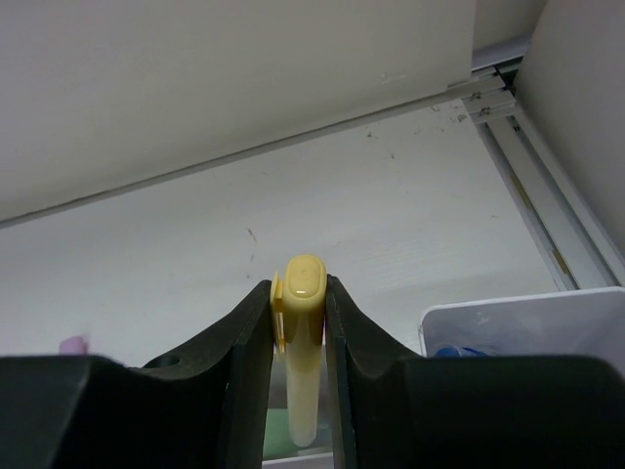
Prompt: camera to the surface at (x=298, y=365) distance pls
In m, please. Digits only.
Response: 0.147

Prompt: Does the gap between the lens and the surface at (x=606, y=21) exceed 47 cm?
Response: no

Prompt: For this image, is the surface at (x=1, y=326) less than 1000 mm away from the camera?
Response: yes

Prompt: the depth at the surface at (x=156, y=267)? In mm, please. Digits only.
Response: 431

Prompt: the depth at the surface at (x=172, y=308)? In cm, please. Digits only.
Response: 39.5

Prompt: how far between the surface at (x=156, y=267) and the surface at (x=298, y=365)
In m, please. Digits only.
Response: 0.332

